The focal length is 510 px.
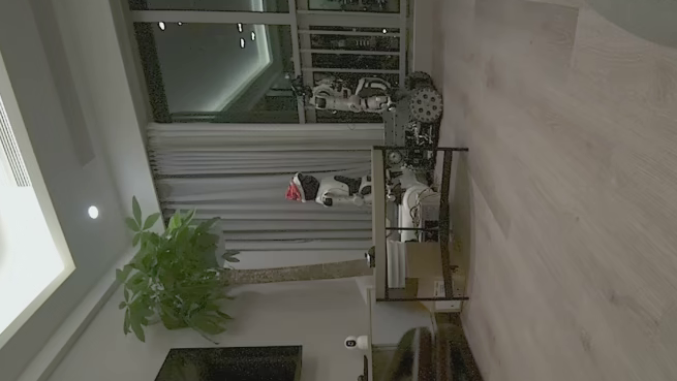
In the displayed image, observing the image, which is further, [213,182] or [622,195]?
[213,182]

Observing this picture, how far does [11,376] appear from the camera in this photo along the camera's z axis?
3072mm

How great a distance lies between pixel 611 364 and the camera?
0.961 meters

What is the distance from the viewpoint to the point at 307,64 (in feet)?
13.791

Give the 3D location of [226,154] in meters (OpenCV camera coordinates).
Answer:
(-0.820, -0.253, 4.212)

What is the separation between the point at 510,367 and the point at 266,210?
2.775 meters

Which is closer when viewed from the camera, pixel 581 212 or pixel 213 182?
pixel 581 212

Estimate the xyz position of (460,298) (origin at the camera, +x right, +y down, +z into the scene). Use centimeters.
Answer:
(59.3, 53.0, 244.2)

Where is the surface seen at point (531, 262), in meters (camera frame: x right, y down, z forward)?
(0.586, 0.218, 1.500)

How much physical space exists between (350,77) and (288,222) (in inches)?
48.03

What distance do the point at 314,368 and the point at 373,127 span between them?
6.223 ft

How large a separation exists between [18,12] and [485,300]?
127.24 inches

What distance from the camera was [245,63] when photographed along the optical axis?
427.5 cm

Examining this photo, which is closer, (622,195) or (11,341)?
(622,195)

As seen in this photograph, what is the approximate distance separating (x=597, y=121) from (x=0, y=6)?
348.7 centimetres

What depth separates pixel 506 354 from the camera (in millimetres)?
1787

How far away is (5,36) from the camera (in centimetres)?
343.5

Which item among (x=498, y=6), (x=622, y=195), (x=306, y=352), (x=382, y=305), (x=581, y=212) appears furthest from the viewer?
(x=306, y=352)

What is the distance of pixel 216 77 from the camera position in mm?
4344

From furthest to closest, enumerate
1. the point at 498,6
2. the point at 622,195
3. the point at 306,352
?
1. the point at 306,352
2. the point at 498,6
3. the point at 622,195

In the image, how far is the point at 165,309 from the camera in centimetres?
375.1

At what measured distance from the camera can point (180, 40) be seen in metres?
4.264

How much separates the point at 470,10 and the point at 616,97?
158.1cm
